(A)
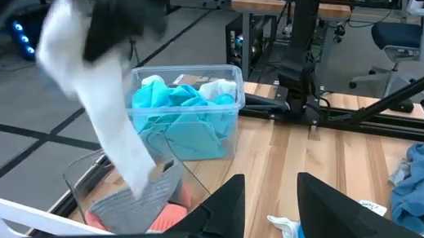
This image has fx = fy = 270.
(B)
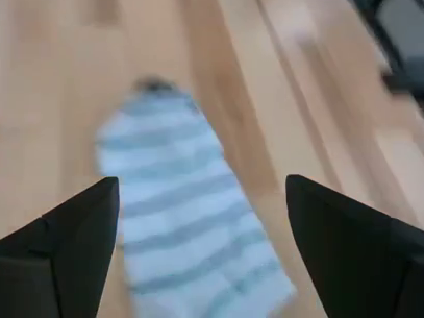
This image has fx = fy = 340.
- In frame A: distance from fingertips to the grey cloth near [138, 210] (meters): 0.350
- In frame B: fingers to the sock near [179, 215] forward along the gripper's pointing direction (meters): 0.077
